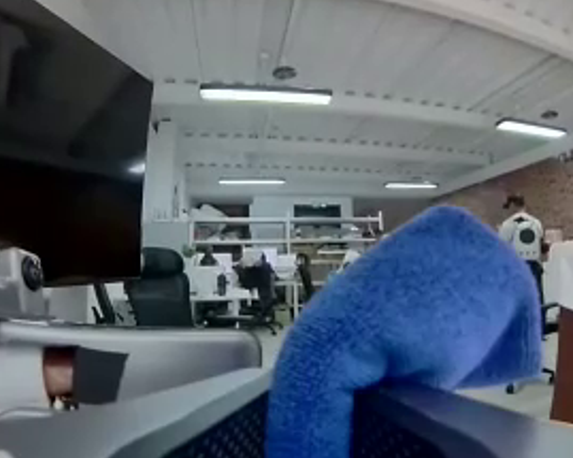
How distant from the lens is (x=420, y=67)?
2696 millimetres

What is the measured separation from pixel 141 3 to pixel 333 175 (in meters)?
3.382

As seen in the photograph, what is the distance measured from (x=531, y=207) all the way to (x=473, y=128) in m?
1.691

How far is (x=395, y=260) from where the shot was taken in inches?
3.59

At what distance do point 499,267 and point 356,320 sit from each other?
4.9 cm

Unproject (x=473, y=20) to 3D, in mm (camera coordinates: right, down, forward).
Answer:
(1294, -1467, 1791)

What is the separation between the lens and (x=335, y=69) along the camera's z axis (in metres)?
2.835

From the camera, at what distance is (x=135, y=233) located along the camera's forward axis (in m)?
0.990

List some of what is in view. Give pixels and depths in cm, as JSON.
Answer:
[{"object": "blue cloth", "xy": [382, 318], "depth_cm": 8.3}]

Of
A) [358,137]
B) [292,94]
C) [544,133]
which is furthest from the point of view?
[358,137]

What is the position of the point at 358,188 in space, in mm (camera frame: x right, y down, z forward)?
(1091, -612, 4752)

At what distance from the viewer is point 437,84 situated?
296.2cm

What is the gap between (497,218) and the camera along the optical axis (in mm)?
4769

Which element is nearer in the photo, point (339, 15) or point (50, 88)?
point (50, 88)

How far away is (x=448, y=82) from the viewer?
9.556ft

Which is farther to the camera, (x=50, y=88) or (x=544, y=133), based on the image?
(x=544, y=133)

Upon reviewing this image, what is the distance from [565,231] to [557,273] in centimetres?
403.2

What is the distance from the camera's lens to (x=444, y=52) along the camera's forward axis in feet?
7.997
